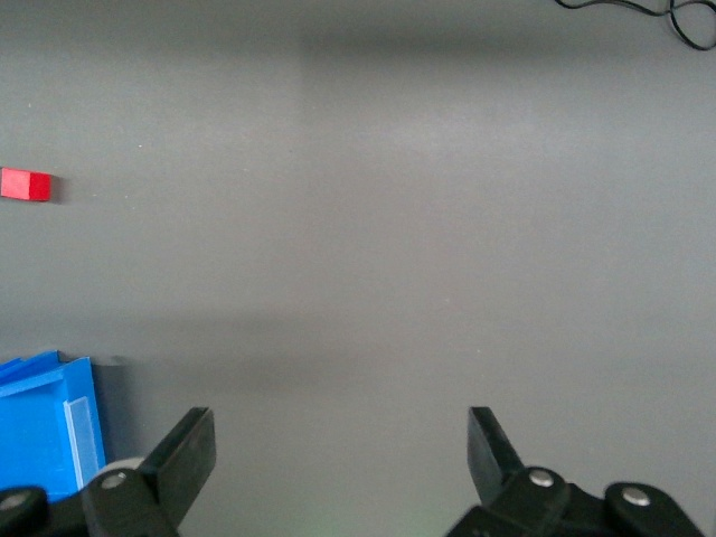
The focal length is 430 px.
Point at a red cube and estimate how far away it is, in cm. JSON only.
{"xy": [26, 185], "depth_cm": 53.9}
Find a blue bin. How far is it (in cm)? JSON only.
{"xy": [46, 432], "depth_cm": 61.6}
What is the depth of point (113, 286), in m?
0.595
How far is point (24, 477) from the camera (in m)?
0.630
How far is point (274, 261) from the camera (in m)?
0.587
